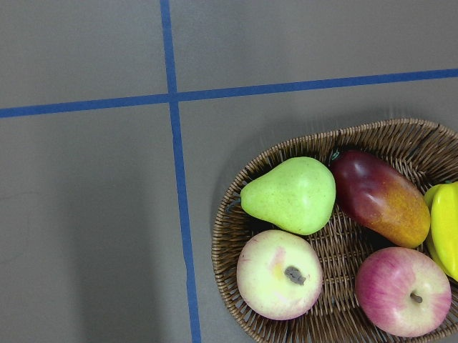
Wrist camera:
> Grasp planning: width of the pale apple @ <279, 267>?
79 mm
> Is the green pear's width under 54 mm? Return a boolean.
false
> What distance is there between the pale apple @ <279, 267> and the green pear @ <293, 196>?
65 mm
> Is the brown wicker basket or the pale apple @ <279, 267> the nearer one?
the pale apple
